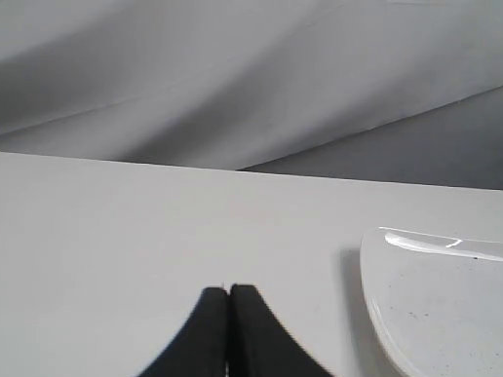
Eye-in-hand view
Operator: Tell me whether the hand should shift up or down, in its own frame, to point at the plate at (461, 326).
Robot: down
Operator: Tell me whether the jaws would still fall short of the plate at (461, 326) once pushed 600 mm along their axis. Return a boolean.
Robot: false
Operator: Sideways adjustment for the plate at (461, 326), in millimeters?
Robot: right: 190 mm
